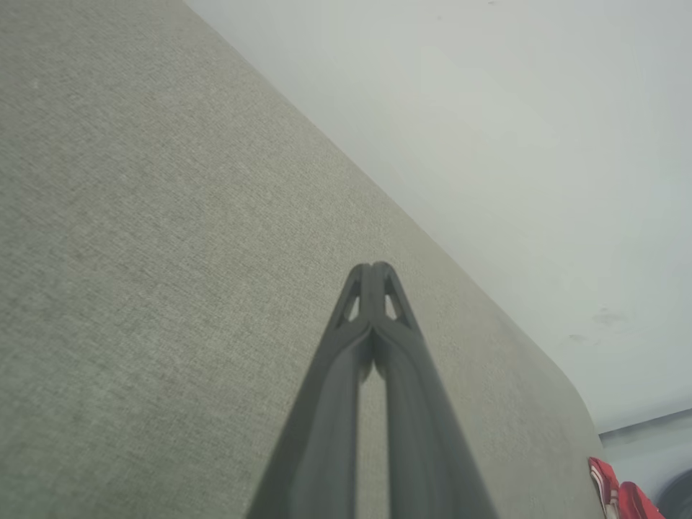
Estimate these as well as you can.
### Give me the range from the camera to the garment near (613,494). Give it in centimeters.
43.9 cm

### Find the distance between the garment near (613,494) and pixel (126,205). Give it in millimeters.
642 mm

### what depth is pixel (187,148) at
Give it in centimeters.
25.8 cm

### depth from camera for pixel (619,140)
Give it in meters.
0.537 m

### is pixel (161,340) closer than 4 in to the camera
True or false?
false

